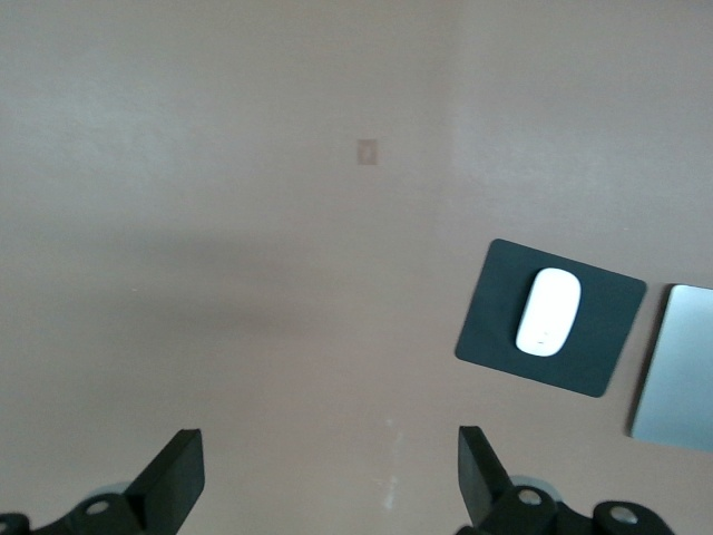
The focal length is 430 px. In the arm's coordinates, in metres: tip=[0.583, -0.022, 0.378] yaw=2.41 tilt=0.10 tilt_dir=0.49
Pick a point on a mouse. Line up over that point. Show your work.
Mouse: at (555, 292)
Where the gripper would land: (362, 267)
Offset right in the picture ≈ 0.232 m
Offset up in the picture ≈ -0.031 m
Picture right, in the arm's axes = (cos(yaw), sin(yaw)) = (cos(2.41), sin(2.41)) = (-0.744, 0.668)
Picture up, in the arm's axes = (-sin(yaw), cos(yaw)) = (-0.668, -0.744)
Move = offset right × picture right + offset up × picture up = 0.232 × (-0.744, 0.668) + (-0.031) × (-0.668, -0.744) = (-0.152, 0.178) m
Goal = tip + move = (0.583, -0.022) + (-0.152, 0.178) = (0.431, 0.156) m
Length of the move = √((-0.152)² + 0.178²) = 0.234 m
Already lined up (within 0.02 m)? 0.234 ≥ 0.02, so no
